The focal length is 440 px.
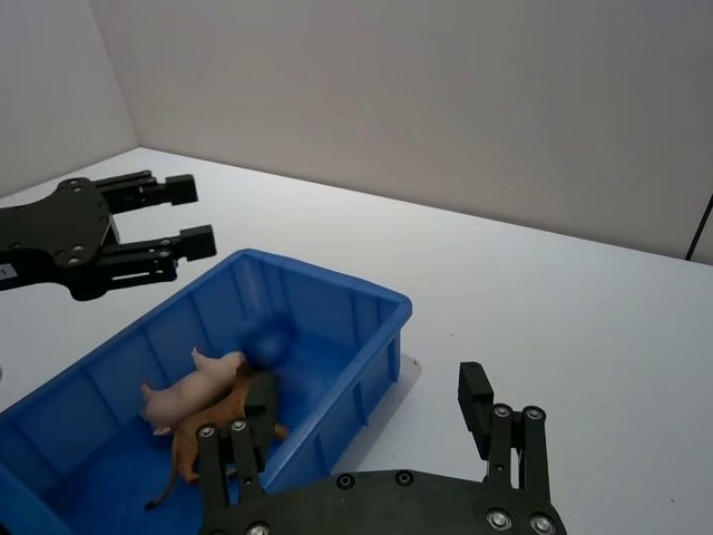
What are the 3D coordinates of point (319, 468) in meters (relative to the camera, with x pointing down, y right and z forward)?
(0.126, -0.022, 0.275)

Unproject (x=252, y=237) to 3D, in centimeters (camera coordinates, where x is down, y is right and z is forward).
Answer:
(-3.8, -12.9, 55.7)

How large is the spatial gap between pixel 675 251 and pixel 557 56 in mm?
240

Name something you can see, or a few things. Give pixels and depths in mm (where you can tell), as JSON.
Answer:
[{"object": "lion", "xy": [192, 435]}, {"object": "pig", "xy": [189, 391], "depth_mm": 316}]

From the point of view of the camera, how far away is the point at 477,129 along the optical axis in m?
0.510

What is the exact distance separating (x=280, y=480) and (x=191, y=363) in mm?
178

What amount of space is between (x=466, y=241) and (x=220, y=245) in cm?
30.1

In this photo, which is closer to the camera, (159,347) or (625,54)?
(159,347)

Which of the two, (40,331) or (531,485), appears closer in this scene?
(531,485)

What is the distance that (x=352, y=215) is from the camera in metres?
0.585

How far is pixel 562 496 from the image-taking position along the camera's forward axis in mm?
272

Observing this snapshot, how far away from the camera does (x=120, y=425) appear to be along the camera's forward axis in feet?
1.062

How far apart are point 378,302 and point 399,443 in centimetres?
10.2

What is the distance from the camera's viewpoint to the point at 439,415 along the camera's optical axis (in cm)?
32.6

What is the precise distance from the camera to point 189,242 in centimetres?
24.8

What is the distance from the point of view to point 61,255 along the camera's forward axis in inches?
8.79

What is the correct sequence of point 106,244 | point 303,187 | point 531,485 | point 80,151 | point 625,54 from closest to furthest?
point 531,485
point 106,244
point 625,54
point 303,187
point 80,151

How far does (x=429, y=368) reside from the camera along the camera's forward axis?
0.363 metres
